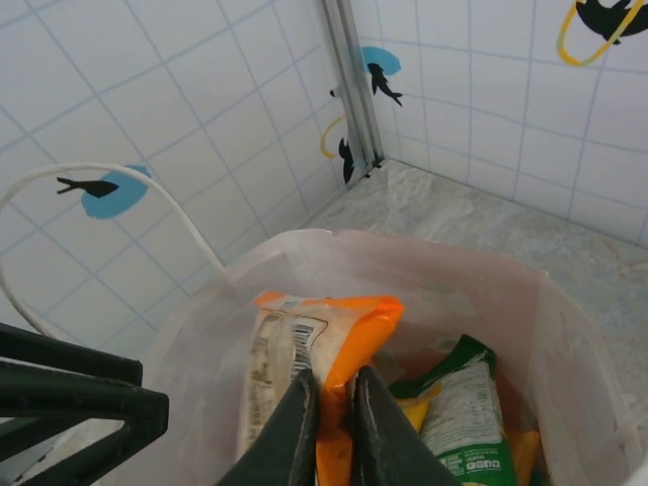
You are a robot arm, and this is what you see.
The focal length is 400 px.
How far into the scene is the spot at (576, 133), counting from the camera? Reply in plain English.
The camera sees the spot at (576, 133) at a depth of 43.1 cm.
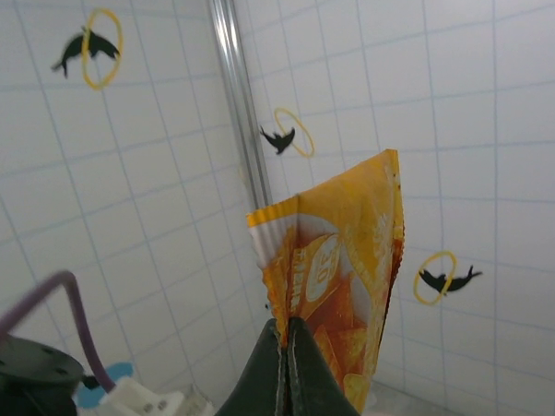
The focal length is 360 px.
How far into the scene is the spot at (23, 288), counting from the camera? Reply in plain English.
The camera sees the spot at (23, 288) at a depth of 45.3 cm.
